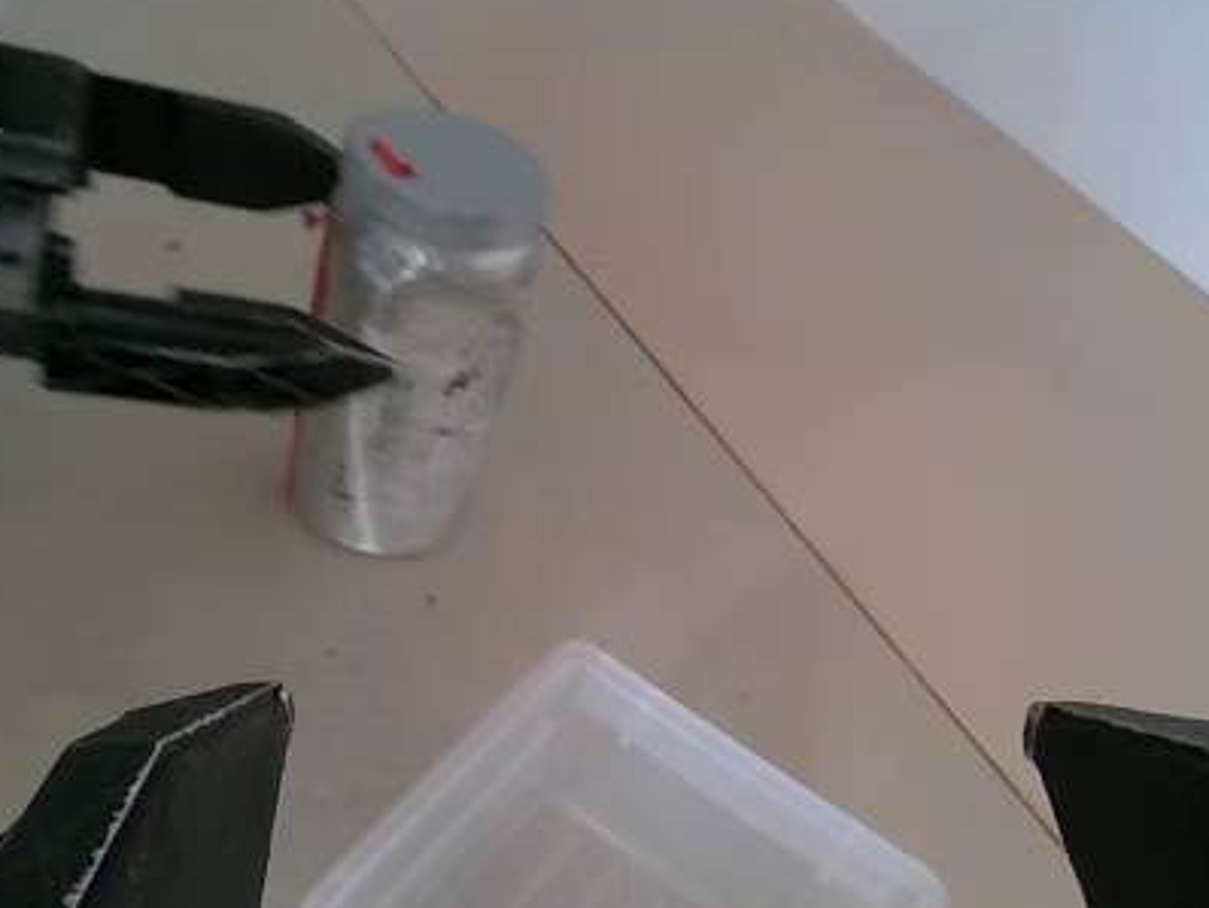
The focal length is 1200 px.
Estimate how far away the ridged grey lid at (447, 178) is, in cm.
27.8
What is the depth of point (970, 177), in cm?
70.5
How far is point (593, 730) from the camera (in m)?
0.28
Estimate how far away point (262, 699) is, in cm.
9.6
